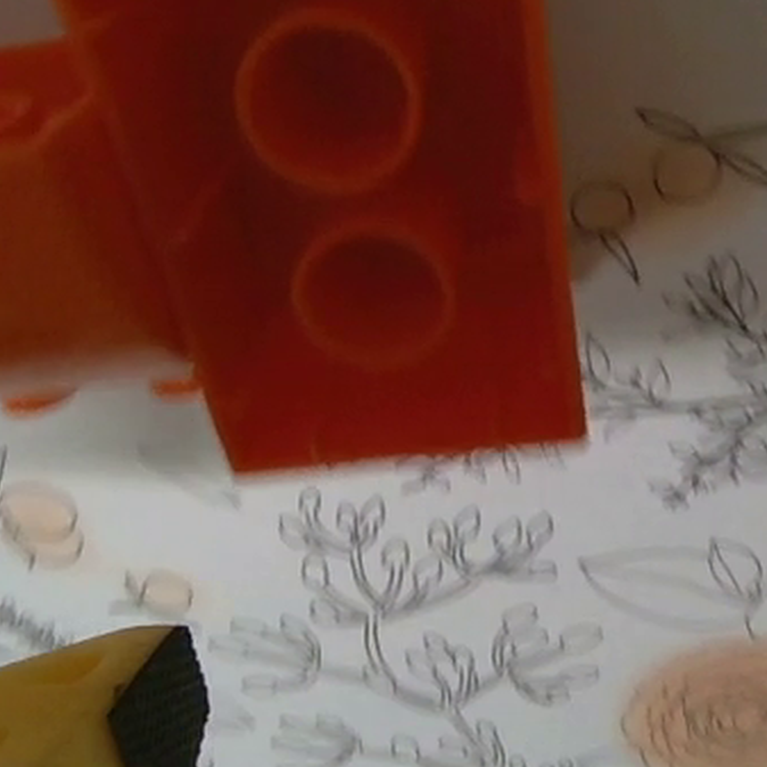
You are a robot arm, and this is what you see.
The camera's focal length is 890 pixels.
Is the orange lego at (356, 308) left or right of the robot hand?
left

